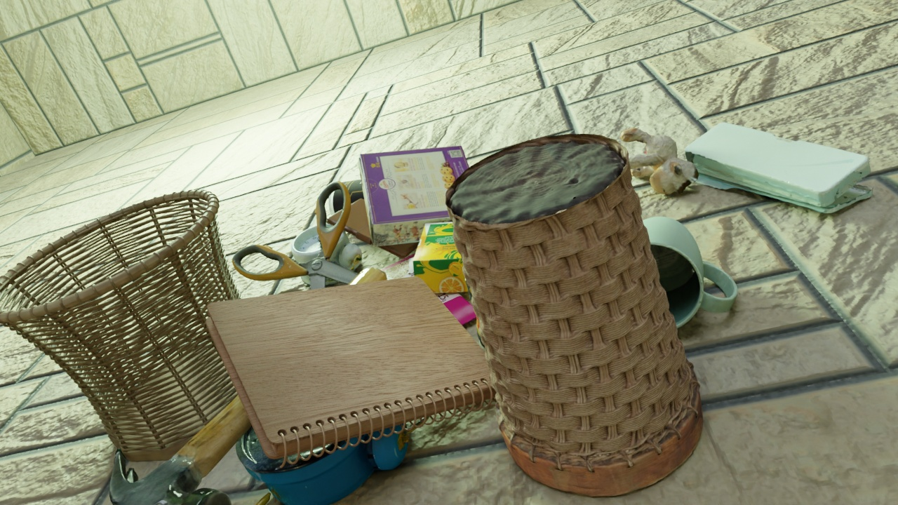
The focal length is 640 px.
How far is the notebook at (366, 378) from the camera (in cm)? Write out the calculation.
Opposite edges: (232, 384), (470, 336)
Real size ≈ 20.4 cm
Size in pixels = √((470 − 232)² + (384 − 336)²) = 243 px
Distance = focal length × real size / size in pixels = 640 × 20.4 / 243 = 53.7 cm
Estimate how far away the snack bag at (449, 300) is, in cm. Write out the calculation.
Opposite edges: (387, 265), (474, 321)
Real size ≈ 11.9 cm
Size in pixels = √((474 − 387)² + (321 − 265)²) = 103 px
Distance = focal length × real size / size in pixels = 640 × 11.9 / 103 = 73.9 cm
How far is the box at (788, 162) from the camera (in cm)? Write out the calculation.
Opposite edges: (686, 147), (868, 189)
Real size ≈ 20.6 cm
Size in pixels = √((868 − 686)² + (189 − 147)²) = 187 px
Distance = focal length × real size / size in pixels = 640 × 20.6 / 187 = 70.5 cm
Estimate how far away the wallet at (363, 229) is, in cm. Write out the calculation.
Opposite edges: (334, 213), (405, 257)
Real size ≈ 11.1 cm
Size in pixels = √((405 − 334)² + (257 − 213)²) = 84 px
Distance = focal length × real size / size in pixels = 640 × 11.1 / 84 = 84.6 cm
